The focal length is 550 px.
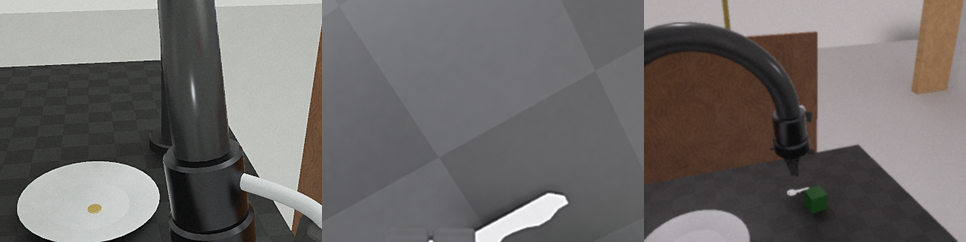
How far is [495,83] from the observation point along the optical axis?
14.0 cm

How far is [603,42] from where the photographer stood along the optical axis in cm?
13.8

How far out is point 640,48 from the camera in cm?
13.9

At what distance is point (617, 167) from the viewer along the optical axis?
150 mm

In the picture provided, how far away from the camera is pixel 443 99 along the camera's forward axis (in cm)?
14.1
